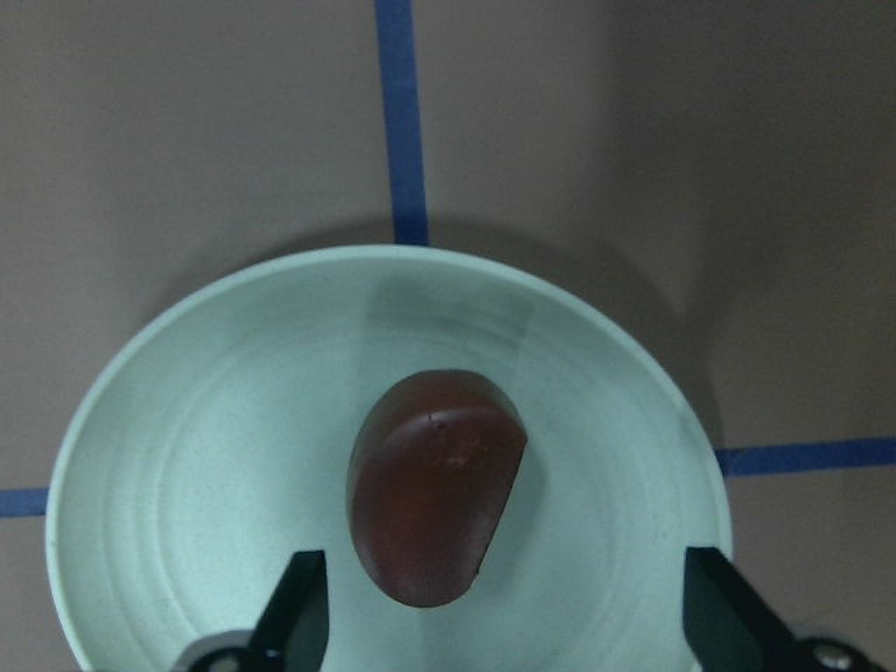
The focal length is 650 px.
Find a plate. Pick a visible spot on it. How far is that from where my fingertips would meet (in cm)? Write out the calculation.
Where the fingertips would meet: at (501, 570), depth ~ 16.0 cm
Plate: at (203, 461), depth ~ 20.3 cm
Forward = object depth - fingertip depth = 20.3 - 16.0 = 4.3 cm
Right of the fingertips ~ -9.0 cm
Down from the fingertips ~ -1.9 cm
Straight-line distance = sqrt(forward**2 + right**2 + down**2) = sqrt(4.3**2 + (-9.0)**2 + (-1.9)**2) = 10.2 cm
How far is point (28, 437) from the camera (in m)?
0.206
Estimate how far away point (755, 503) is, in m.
0.213
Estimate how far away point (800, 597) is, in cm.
22.2
